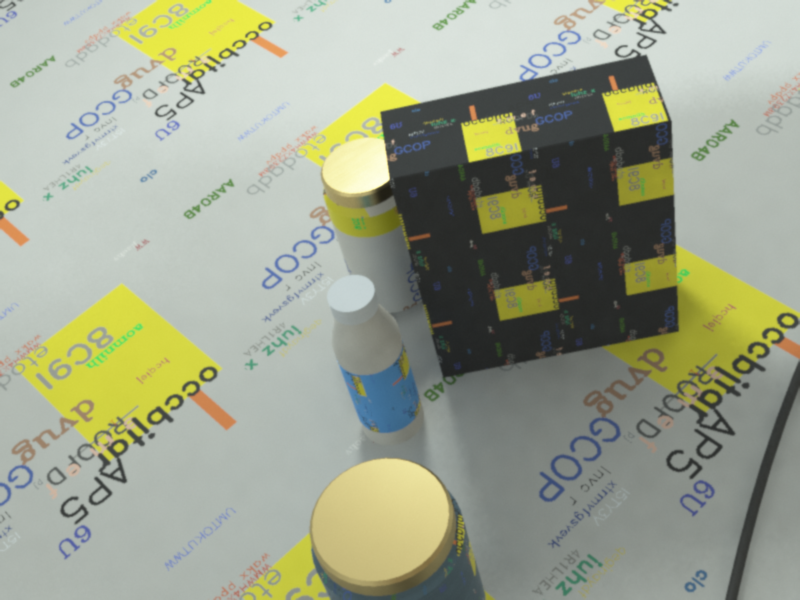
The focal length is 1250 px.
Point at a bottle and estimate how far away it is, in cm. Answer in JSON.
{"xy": [374, 362], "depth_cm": 78.9}
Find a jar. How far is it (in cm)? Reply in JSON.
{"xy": [392, 536], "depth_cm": 67.4}
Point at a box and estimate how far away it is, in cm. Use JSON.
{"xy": [539, 214], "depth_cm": 77.3}
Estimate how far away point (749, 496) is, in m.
0.781
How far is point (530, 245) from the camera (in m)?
0.793
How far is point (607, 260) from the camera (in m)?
0.811
